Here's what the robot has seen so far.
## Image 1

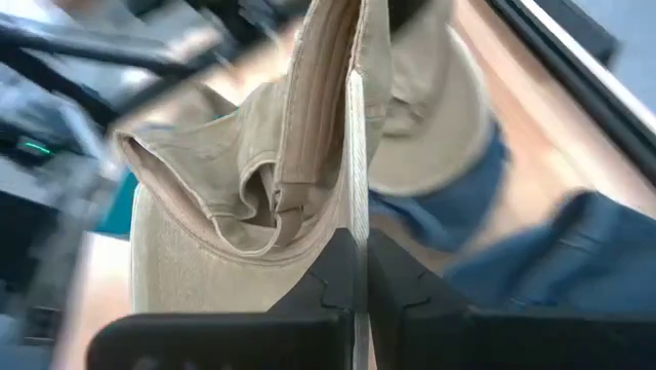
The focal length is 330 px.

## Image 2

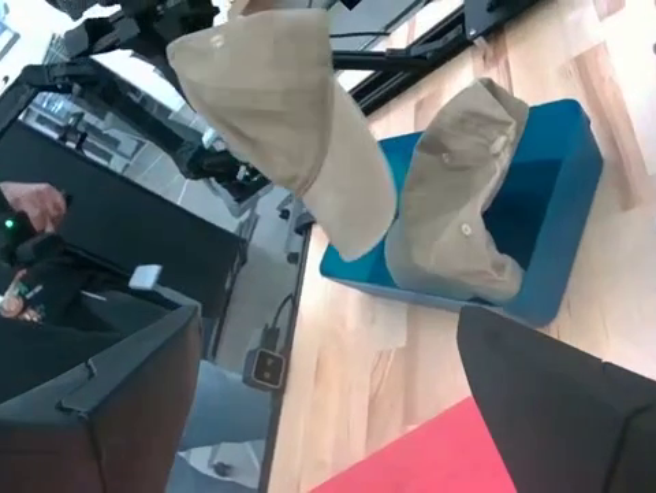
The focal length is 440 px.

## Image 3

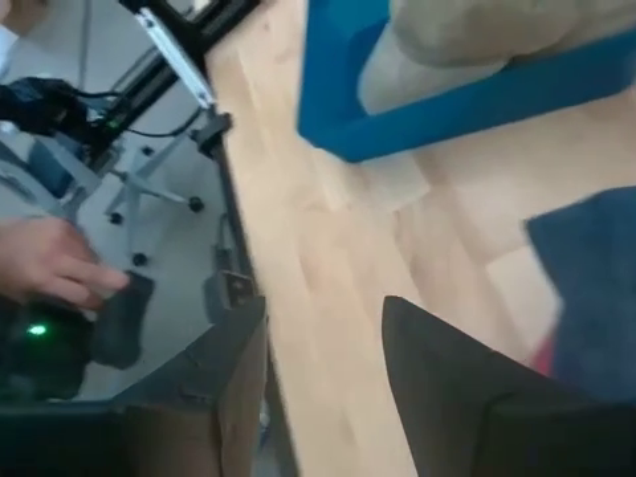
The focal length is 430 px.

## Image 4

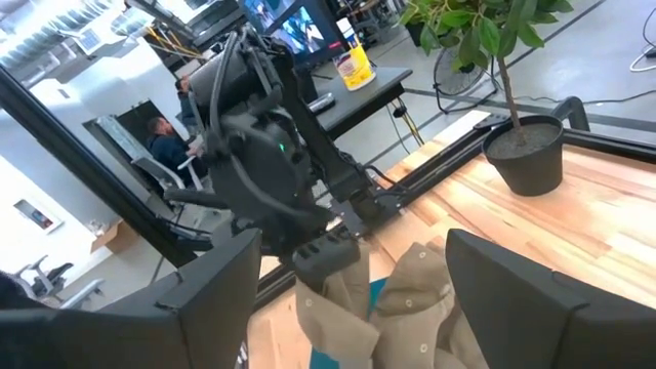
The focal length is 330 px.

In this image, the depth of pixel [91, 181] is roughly 57 centimeters.
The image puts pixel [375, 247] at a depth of 69 centimeters.
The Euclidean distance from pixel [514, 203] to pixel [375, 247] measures 27 centimeters.
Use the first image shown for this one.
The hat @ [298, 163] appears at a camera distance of 16 centimeters.
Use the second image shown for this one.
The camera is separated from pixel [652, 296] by 33 centimeters.
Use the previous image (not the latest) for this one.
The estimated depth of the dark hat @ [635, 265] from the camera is 17 centimeters.
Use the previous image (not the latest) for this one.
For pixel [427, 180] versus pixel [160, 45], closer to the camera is pixel [427, 180].
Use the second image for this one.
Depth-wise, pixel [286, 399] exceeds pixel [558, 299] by 21 centimeters.
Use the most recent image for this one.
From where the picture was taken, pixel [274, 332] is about 65 centimeters away.
